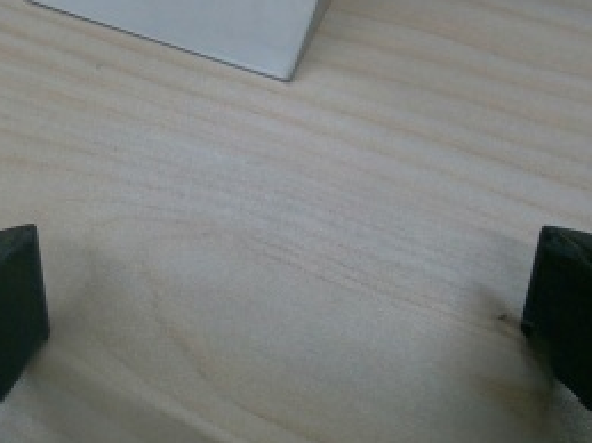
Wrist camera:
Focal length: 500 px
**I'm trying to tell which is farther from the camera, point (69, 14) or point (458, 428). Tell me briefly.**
Point (69, 14) is deeper.

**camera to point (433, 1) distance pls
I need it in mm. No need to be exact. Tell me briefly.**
144 mm or so.

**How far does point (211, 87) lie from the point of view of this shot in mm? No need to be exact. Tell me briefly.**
I'd estimate 124 mm.

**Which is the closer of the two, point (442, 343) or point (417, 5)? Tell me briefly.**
Going with point (442, 343).

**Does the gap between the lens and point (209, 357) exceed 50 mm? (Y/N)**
Y

